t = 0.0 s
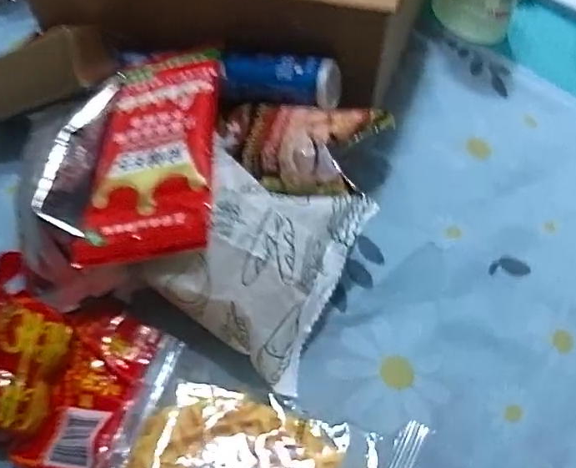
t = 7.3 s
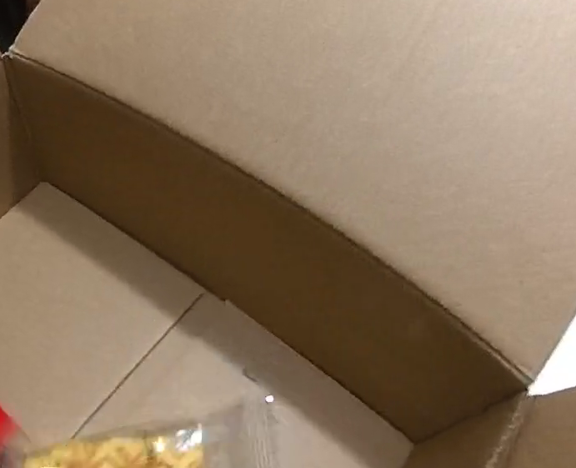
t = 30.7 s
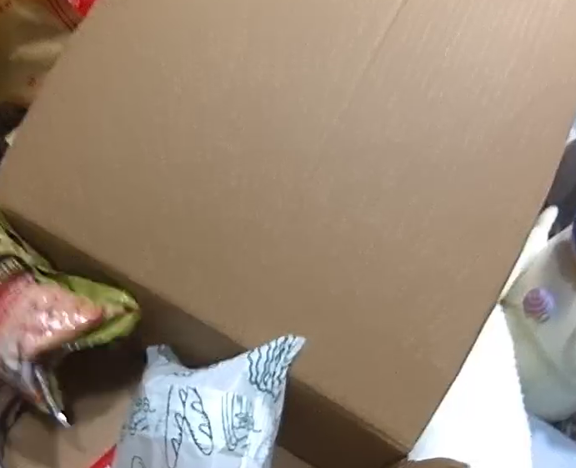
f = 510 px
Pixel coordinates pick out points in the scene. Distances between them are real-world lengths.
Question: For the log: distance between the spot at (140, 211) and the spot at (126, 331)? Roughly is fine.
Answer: ~2 inches

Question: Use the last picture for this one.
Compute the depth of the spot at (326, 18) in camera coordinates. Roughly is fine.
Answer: ~8 inches

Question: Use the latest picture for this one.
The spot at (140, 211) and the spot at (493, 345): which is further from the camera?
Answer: the spot at (493, 345)

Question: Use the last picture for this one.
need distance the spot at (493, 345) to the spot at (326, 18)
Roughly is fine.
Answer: ~7 inches

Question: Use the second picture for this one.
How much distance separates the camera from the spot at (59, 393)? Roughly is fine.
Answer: ~7 inches

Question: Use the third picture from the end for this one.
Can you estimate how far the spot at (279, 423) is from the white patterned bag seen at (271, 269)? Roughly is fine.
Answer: ~2 inches

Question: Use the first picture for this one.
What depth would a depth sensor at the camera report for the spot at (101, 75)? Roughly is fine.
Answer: ~10 inches

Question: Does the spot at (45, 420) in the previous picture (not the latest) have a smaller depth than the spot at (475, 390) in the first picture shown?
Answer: yes

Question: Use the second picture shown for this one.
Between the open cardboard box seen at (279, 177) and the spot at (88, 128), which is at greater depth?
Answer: the spot at (88, 128)

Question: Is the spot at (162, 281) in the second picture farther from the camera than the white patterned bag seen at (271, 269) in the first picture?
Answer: yes

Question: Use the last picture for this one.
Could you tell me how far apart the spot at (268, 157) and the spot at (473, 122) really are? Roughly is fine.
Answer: ~3 inches

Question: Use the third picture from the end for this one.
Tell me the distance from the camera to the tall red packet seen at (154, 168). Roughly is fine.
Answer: ~8 inches

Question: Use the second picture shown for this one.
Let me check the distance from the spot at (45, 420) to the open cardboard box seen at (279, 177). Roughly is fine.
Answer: ~5 inches

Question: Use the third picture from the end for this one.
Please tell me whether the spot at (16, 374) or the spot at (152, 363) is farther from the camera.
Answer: the spot at (152, 363)

